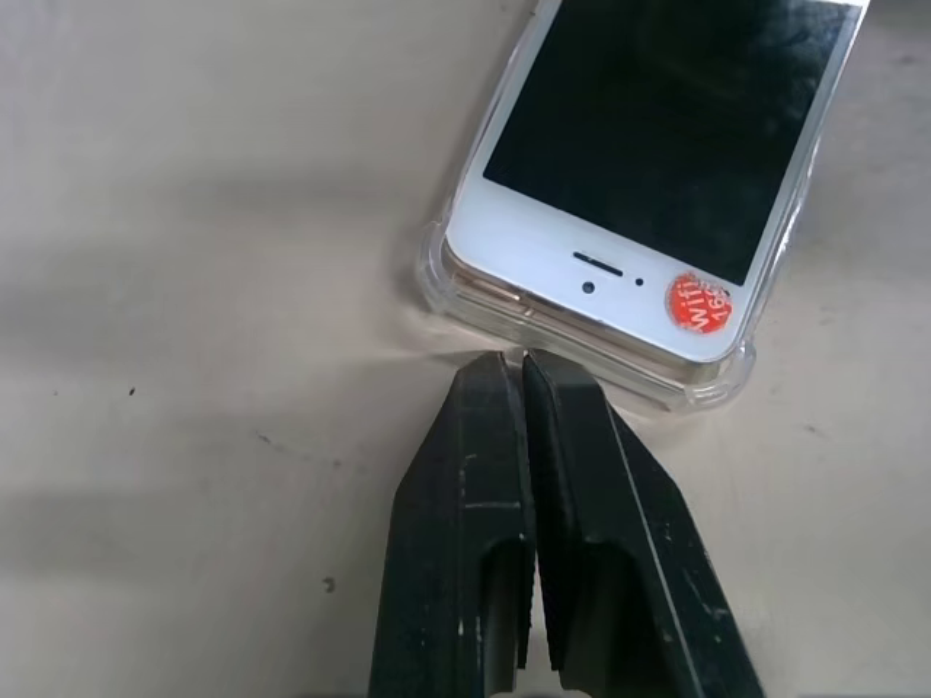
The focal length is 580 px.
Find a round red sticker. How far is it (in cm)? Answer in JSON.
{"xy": [701, 304], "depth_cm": 9.9}
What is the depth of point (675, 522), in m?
0.063
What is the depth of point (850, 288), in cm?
10.6
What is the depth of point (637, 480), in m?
0.066
